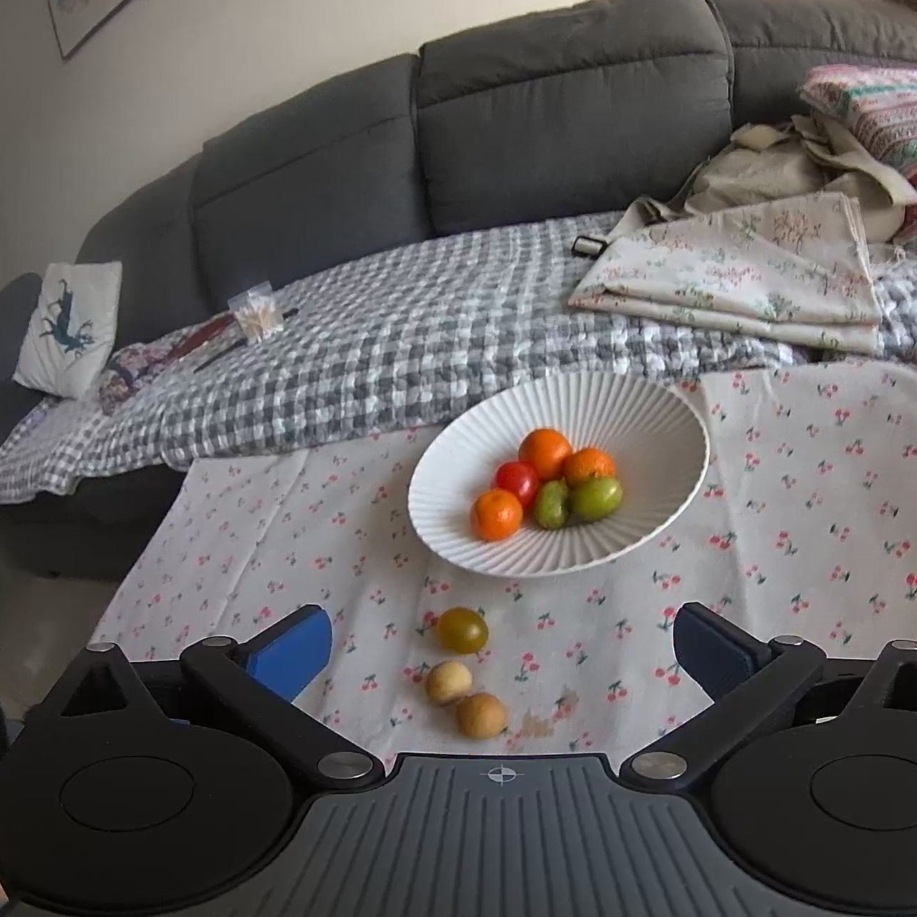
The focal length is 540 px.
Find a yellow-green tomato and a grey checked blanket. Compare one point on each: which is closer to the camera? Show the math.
Yellow-green tomato: at (462, 630), depth ≈ 31.3 cm
Grey checked blanket: at (394, 343), depth ≈ 55.6 cm
Comparison: 31.3 < 55.6
Closer: yellow-green tomato
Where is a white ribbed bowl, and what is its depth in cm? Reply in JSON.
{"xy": [646, 415], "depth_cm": 40.0}
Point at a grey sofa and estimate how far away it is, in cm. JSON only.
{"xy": [574, 92], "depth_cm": 73.5}
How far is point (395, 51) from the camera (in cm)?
90.4
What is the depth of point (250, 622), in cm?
39.0
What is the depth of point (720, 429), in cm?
40.2
